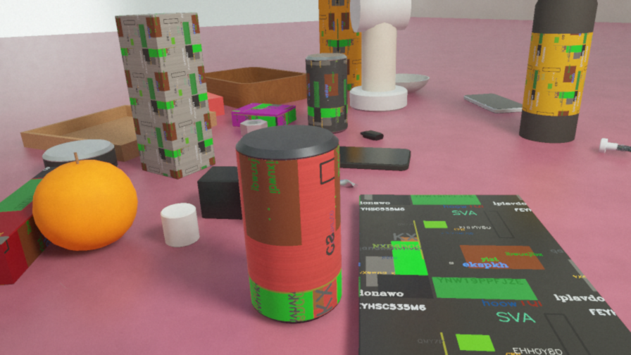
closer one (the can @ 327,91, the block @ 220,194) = block
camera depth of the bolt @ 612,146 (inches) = 23.7
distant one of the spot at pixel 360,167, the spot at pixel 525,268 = spot at pixel 360,167
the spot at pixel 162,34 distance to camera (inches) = 20.4
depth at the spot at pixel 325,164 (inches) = 10.8
